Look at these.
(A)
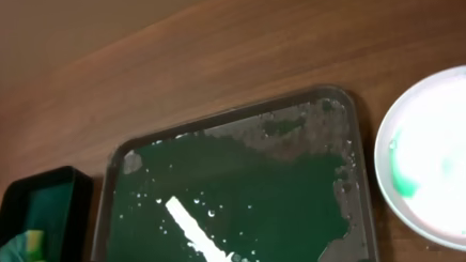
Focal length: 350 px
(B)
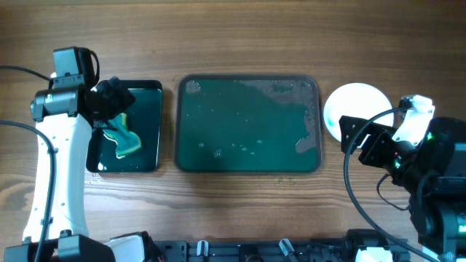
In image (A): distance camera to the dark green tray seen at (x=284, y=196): 41.7 cm
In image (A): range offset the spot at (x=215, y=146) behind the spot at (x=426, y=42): 9.8 cm
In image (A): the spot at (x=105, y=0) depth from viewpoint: 66.9 cm
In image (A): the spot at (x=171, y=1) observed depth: 66.9 cm
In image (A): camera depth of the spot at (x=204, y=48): 61.1 cm
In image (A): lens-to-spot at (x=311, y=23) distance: 51.2 cm
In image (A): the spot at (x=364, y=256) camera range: 34.2 cm
